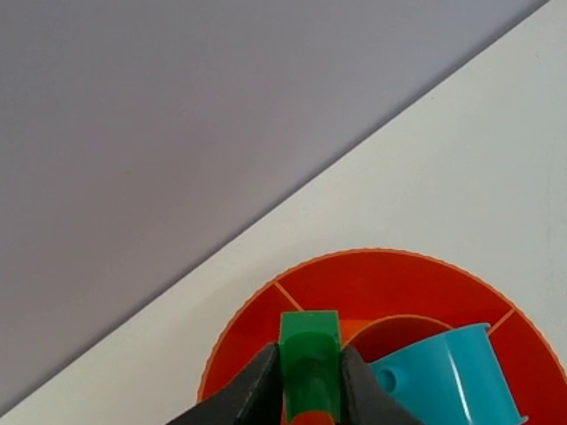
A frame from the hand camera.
**Would turning the camera right reduce the error in centring the orange tub @ (543, 371)?**
yes

**Suppose I mirror this picture across its horizontal axis. Would the teal brick @ (452, 385) then appear on the left or right?**
right

**Pushing it away from the image centre, which direction does the teal brick @ (452, 385) go: left or right?**
right

**Cropping away the half of the image with the part of the orange tub @ (543, 371), which half would be kept, left or right?**
left

